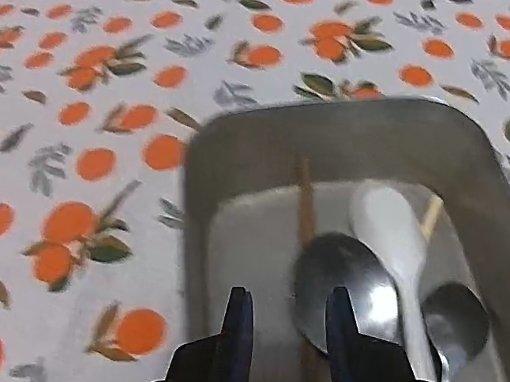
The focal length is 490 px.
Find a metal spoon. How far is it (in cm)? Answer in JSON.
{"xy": [332, 259], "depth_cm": 17.7}
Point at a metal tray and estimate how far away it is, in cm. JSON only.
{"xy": [341, 138], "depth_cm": 21.4}
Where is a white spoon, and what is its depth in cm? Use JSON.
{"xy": [385, 223], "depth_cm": 20.6}
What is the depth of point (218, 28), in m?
0.32
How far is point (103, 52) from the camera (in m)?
0.31
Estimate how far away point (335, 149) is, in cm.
21.9
